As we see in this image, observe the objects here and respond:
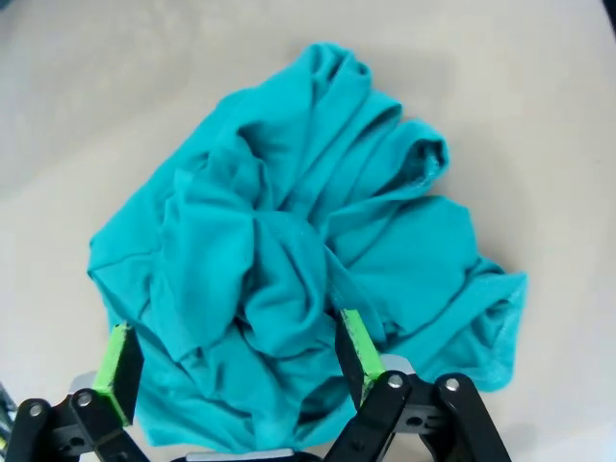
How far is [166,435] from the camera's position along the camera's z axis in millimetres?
167

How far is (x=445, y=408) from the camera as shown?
8.5 cm

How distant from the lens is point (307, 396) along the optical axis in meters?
0.155

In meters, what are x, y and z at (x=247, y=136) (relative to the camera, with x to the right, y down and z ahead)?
(-0.021, -0.036, 0.119)

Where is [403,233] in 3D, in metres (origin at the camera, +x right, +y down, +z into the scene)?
(0.039, -0.002, 0.140)

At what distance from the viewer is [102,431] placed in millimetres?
70

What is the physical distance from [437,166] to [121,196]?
0.154 m

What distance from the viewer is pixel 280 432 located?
0.147m

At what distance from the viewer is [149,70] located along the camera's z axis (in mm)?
147

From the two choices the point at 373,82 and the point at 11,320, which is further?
the point at 11,320

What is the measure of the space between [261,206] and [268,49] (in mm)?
76

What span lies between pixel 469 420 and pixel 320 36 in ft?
0.510

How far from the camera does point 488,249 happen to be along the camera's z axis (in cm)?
16.0

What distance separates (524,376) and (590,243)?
0.305 ft

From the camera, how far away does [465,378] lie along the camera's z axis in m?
0.092

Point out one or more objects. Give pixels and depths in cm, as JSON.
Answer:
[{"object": "crumpled teal-green tee", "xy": [289, 240], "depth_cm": 11.9}]

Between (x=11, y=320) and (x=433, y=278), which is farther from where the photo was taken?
(x=11, y=320)

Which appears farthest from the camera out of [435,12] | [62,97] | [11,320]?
[11,320]
